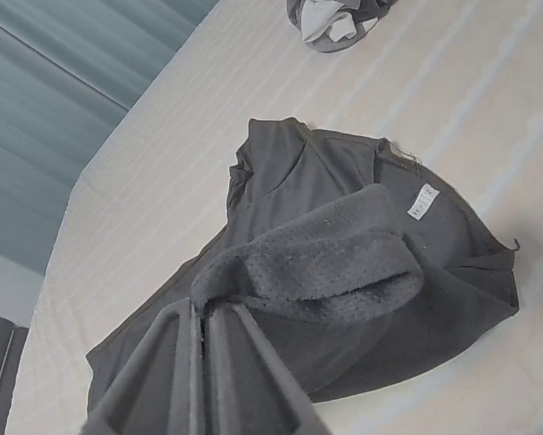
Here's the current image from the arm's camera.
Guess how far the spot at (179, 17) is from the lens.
148.4 centimeters
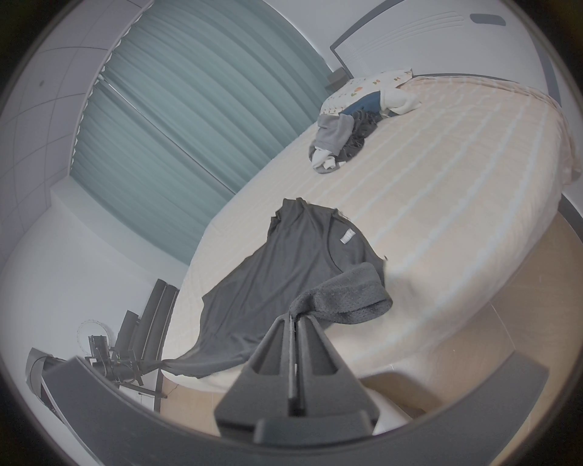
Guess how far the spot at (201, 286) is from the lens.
71.2 centimeters
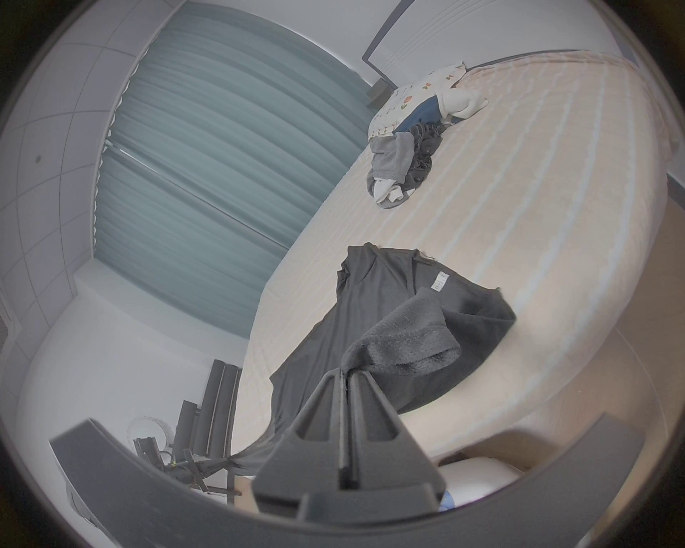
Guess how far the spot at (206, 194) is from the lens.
142.9 centimeters
